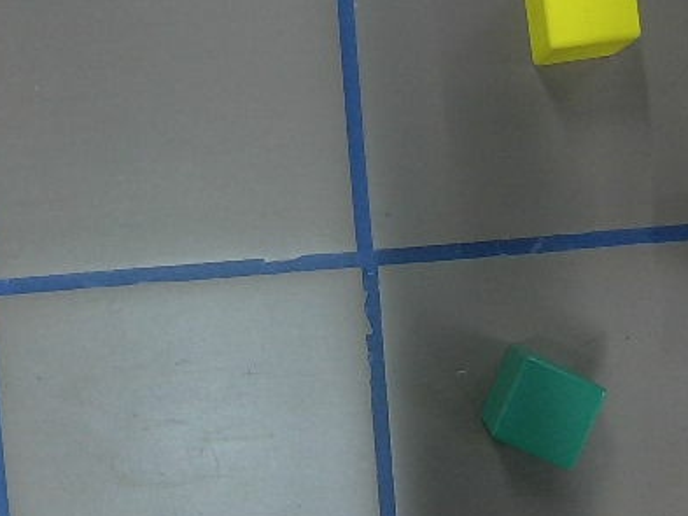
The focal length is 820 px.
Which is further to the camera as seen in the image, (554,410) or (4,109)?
(4,109)

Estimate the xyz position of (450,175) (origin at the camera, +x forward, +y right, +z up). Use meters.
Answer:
(0.478, 0.062, 0.048)

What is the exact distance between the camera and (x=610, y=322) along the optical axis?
483 millimetres

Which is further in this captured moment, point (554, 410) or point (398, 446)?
point (398, 446)

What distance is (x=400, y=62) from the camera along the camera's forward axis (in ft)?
1.547

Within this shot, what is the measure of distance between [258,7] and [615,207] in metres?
0.237

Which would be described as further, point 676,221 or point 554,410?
point 676,221

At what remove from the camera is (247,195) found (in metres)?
0.484

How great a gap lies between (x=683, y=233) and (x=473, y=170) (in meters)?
0.128

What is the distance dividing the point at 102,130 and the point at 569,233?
281 mm

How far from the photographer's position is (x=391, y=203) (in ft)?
1.578

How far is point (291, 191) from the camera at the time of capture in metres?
0.482

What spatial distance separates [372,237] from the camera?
0.484 m

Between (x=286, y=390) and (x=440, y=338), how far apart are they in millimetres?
98

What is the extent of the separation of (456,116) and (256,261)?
5.70 inches

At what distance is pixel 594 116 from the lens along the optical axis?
470mm

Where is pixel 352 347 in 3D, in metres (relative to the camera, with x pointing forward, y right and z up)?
(0.490, 0.005, -0.053)

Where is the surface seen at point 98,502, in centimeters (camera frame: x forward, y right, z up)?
(50.5, -15.0, -15.1)

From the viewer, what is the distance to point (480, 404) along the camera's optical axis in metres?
0.491

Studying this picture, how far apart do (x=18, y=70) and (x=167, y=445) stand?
0.239 m

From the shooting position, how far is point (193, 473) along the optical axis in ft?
1.644
